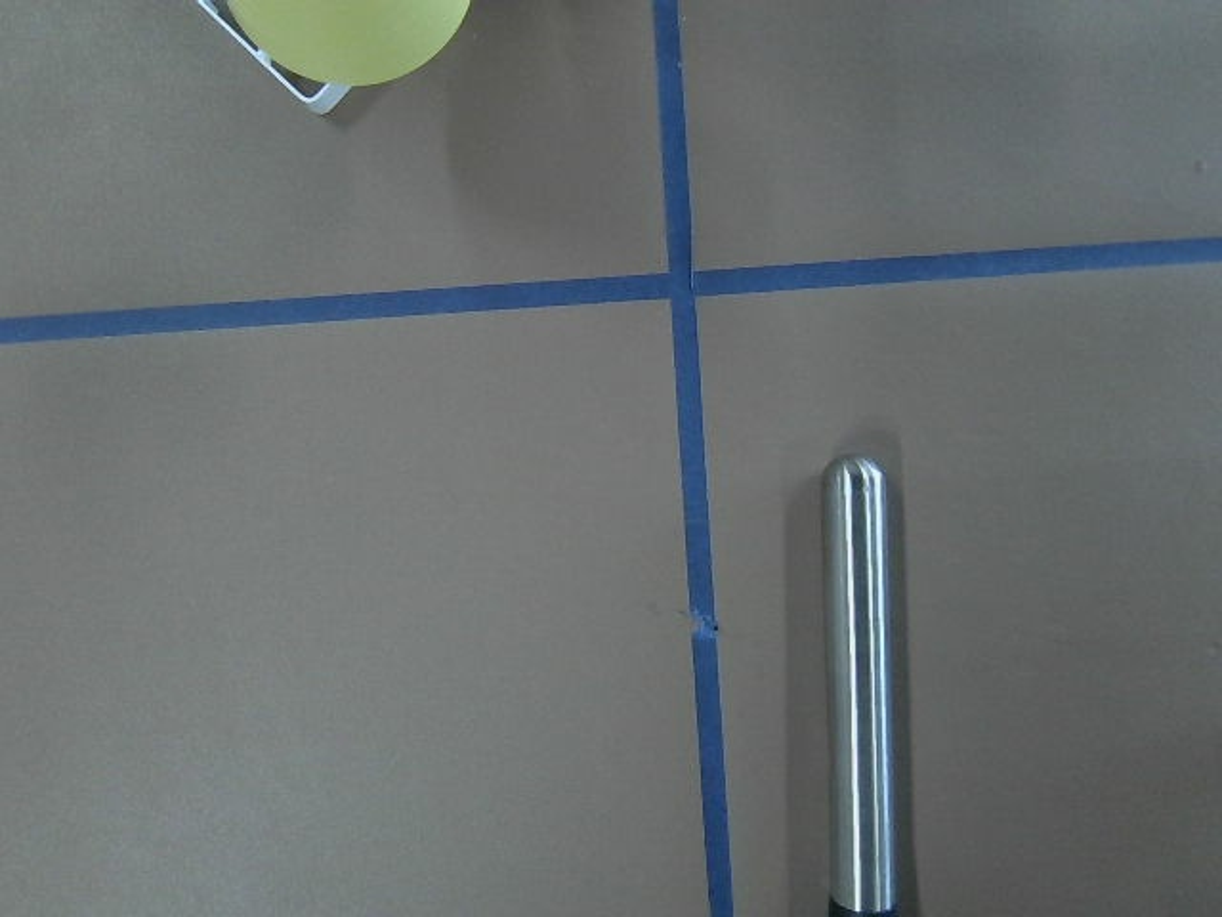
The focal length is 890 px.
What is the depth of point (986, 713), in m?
0.359
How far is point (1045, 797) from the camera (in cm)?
36.1
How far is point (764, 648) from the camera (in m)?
0.357
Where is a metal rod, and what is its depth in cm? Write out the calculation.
Pixel: (854, 577)
Opposite edges: (828, 686), (890, 685)
Span in the image = √((890 - 828)² + (686 - 685)²) = 62 px
Physical span ≈ 2.3 cm
Distance = focal length × physical span / span in the image = 890 × 2.3 / 62 = 33.0 cm
